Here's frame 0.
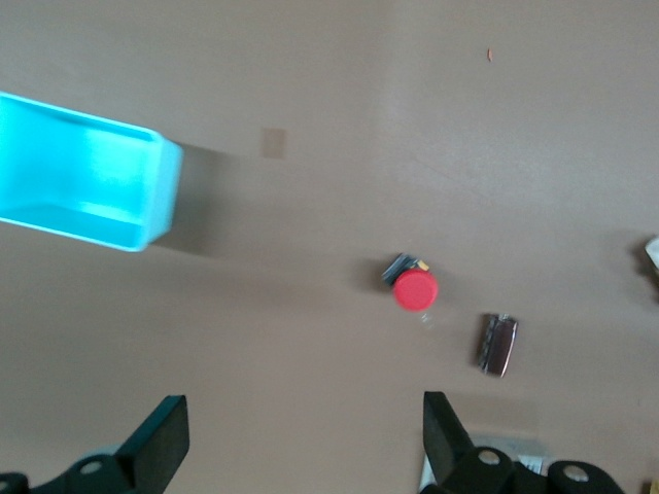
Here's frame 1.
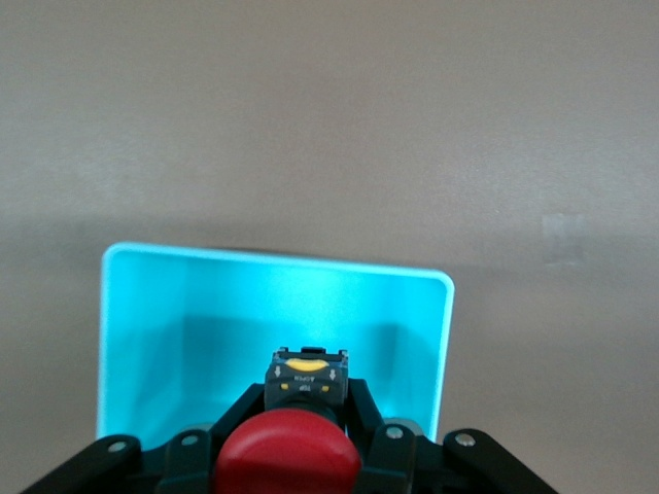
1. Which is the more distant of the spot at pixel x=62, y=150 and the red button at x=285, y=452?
spot at pixel x=62, y=150
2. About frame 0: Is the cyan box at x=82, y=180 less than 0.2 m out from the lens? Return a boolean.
false
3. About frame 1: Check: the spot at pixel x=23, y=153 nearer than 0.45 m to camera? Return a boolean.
true
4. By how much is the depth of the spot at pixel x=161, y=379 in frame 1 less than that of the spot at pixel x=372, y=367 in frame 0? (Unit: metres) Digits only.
0.234
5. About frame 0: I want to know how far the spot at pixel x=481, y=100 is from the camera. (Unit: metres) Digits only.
0.397
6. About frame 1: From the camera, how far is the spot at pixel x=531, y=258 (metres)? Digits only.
0.234
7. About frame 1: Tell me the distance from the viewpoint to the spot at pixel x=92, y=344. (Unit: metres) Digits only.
0.239
